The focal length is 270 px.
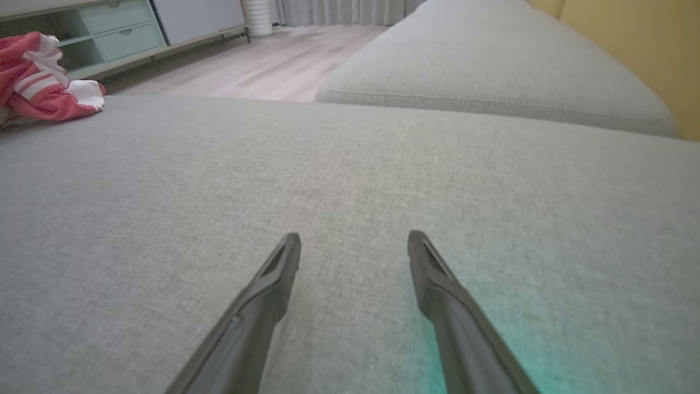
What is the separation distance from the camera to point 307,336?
9.3cm

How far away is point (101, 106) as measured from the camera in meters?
0.31

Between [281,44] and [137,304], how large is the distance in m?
2.95

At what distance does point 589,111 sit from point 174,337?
1.600ft

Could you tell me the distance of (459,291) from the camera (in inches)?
3.01

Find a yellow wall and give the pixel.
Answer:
[645,38]

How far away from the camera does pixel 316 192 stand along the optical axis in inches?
5.86

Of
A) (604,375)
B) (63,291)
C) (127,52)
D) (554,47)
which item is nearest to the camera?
(604,375)

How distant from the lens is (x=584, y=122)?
348mm

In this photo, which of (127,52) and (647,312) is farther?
(127,52)

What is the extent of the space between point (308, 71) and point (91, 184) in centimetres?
183.5

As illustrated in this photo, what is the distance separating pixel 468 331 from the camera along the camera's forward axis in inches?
2.58

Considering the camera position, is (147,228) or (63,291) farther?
(147,228)

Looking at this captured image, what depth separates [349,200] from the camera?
143 millimetres

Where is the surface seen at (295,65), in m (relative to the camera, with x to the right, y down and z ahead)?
(-0.388, -1.080, 1.889)

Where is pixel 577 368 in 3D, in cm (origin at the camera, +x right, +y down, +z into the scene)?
(7.2, 4.7, 8.2)

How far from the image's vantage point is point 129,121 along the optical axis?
10.31 inches

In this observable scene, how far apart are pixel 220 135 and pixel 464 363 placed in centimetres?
22.4

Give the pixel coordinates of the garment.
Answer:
(38, 82)
